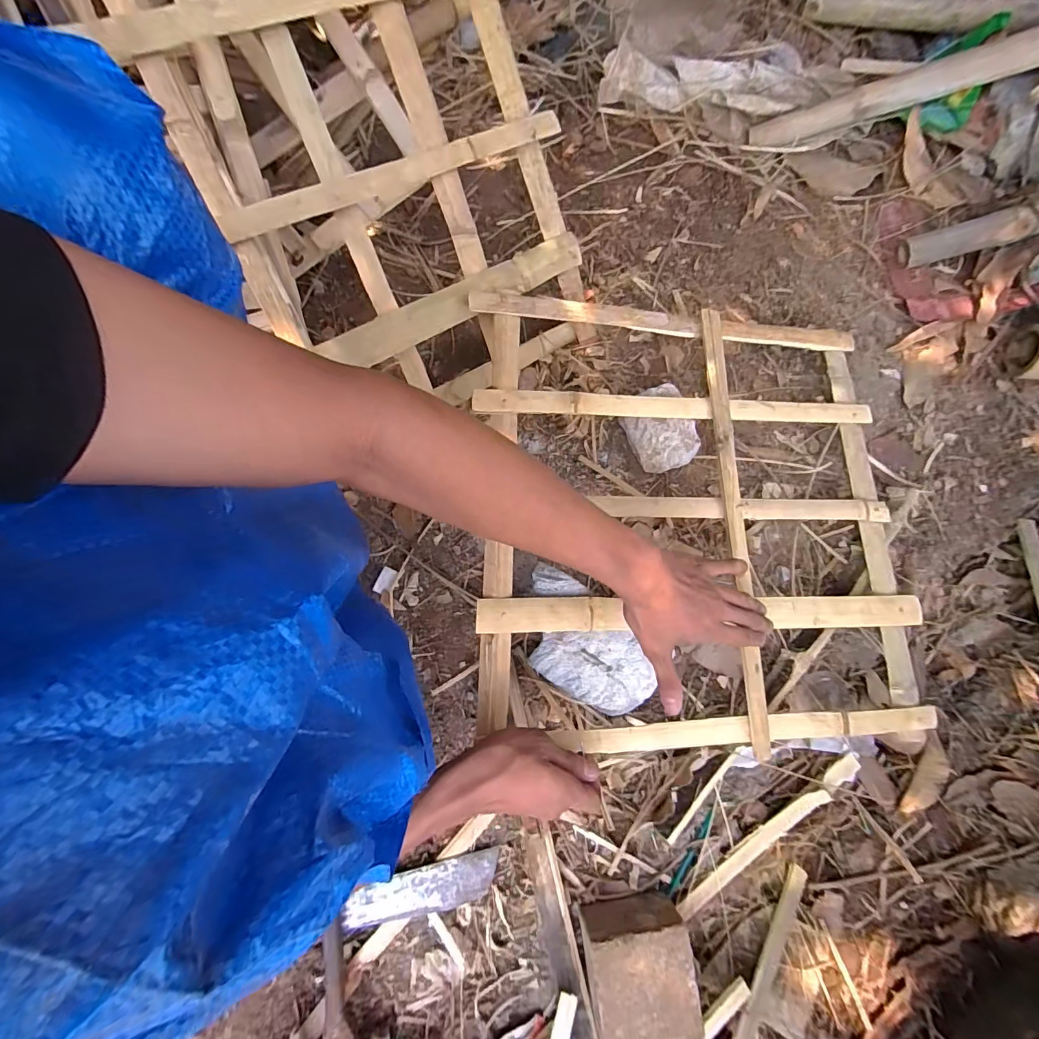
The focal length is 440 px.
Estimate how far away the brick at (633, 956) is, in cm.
44.9
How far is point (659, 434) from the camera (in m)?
0.540
